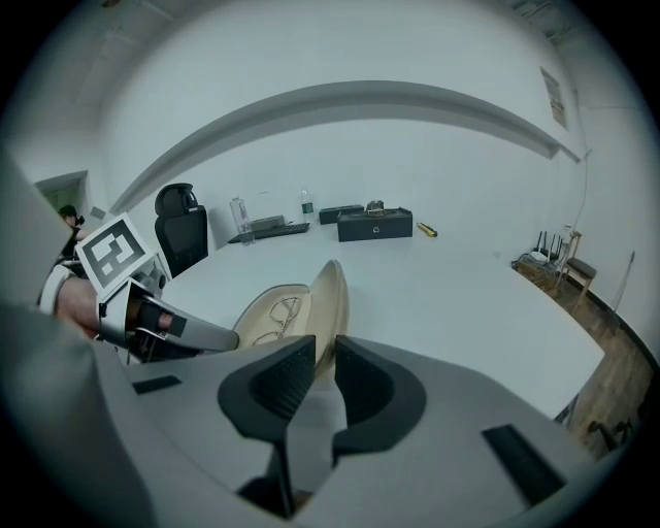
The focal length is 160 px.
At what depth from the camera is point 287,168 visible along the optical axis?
2.719ft

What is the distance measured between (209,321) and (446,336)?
1.182ft

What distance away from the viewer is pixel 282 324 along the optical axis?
0.179 metres

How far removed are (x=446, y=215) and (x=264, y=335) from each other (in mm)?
1161

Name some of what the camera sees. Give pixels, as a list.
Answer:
- lid (333, 298)

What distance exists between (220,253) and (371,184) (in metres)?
0.872

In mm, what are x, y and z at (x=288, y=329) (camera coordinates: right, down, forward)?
(-48, 80, 169)

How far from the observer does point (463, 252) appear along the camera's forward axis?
32.8 centimetres

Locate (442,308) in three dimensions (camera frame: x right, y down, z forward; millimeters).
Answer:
(163, 69, 189)

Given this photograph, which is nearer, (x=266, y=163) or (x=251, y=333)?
(x=251, y=333)

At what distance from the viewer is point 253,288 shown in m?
0.314

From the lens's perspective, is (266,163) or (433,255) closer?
(433,255)

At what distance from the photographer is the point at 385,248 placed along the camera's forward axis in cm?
41.6

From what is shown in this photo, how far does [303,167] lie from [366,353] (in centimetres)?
96.9

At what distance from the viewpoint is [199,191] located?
0.898 m

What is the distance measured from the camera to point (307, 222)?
0.888 metres

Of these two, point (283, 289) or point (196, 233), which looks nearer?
point (283, 289)

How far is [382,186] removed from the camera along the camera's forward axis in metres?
0.834
